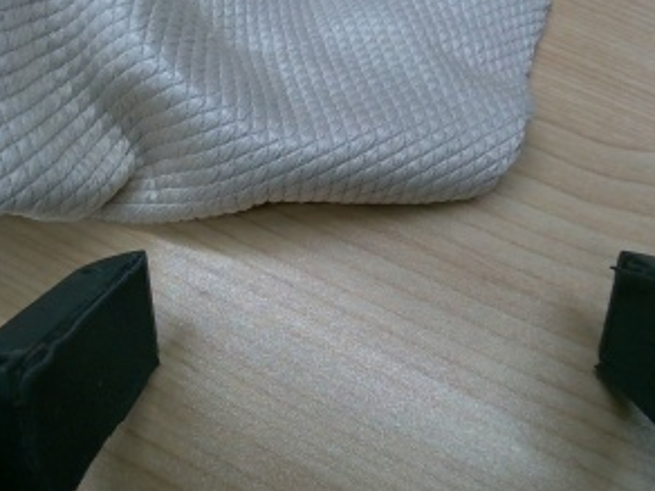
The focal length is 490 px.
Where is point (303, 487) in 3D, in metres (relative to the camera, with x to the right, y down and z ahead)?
(-0.004, 0.044, 0.088)

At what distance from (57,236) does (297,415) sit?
6.8 centimetres

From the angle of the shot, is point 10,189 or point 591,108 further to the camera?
point 591,108

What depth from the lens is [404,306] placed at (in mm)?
103

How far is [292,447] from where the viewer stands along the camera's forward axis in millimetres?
91

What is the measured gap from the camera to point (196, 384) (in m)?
0.097

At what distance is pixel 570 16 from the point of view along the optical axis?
0.143 meters

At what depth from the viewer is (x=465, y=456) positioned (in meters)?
0.090

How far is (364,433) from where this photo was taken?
9.2cm

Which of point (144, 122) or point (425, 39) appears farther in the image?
point (425, 39)

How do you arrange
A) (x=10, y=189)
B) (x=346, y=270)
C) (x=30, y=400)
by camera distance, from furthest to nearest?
(x=346, y=270)
(x=10, y=189)
(x=30, y=400)

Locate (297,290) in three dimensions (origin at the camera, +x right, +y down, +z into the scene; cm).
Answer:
(-0.6, 1.0, 10.5)

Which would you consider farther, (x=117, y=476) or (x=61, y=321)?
(x=117, y=476)

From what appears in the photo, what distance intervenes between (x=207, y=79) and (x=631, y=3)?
0.132 m

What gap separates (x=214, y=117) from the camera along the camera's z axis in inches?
3.71

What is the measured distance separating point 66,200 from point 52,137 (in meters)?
0.012

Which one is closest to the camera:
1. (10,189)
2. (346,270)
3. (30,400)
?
(30,400)

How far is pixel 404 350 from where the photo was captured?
0.099m

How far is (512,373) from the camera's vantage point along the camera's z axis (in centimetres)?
9.7

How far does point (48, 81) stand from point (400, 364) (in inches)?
3.45

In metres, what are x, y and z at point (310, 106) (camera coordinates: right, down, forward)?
(-0.004, -0.030, 0.103)

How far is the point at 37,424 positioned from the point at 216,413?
0.041 m

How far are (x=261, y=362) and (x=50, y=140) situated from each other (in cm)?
5.9
